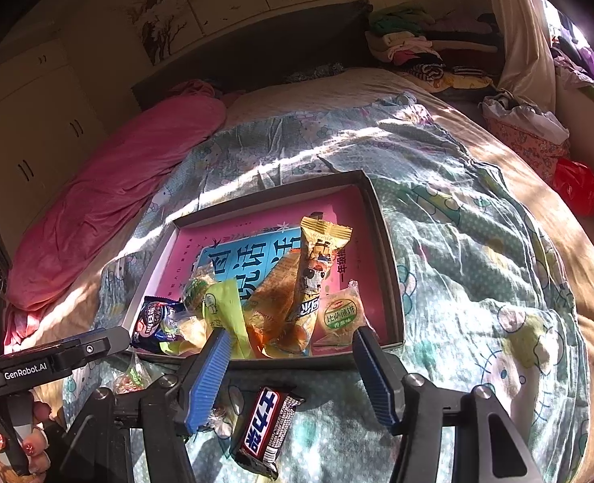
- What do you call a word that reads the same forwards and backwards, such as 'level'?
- A word that reads the same in both directions is called a palindrome.
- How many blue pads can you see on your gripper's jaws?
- Two blue pads
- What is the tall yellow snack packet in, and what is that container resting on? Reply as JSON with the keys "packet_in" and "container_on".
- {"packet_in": "shallow open box", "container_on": "bed"}
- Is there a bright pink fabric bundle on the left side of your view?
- Yes, a bright pink fabric bundle lies on the left side.
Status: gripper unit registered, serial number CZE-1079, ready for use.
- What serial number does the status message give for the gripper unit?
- CZE-1079
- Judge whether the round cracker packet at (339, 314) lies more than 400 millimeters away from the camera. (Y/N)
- N
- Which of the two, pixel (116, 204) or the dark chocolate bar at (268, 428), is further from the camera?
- That's pixel (116, 204).
